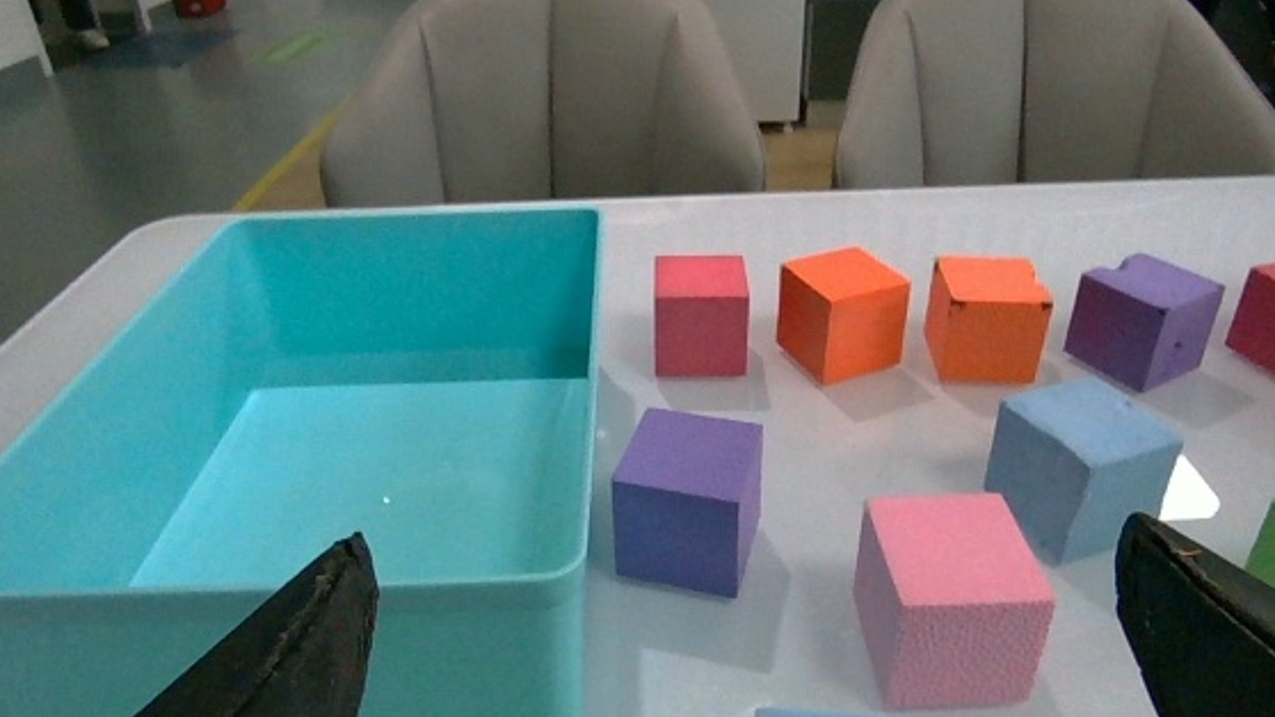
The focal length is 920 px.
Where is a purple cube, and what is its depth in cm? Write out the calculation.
Location: (686, 480)
Edge pixels: (672, 585), (699, 416)
Span in pixels = sqrt((699 - 672)^2 + (585 - 416)^2) = 171 px
Actual span: about 8.0 cm
Depth = focal length * actual span / span in pixels = 920 * 8.0 / 171 = 43.0 cm
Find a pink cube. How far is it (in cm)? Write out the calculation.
Location: (953, 594)
Edge pixels: (955, 496), (955, 706)
Span in pixels = 706 - 496 = 210 px
Actual span: about 8.4 cm
Depth = focal length * actual span / span in pixels = 920 * 8.4 / 210 = 36.8 cm
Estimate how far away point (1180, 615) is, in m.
0.088
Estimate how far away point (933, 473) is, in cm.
50.2
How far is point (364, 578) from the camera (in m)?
0.098
